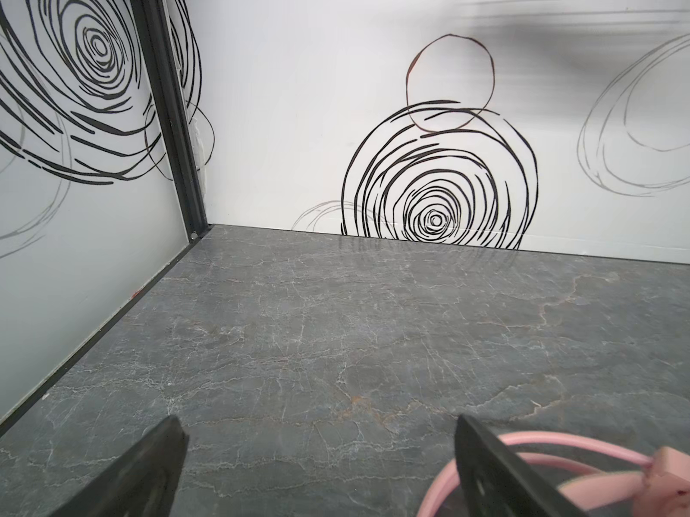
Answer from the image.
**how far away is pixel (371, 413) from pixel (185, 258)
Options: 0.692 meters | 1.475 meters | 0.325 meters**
0.325 meters

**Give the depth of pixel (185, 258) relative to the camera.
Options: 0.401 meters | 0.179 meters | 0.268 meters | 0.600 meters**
0.401 meters

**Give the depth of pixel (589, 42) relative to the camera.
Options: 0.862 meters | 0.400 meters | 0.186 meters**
0.400 meters

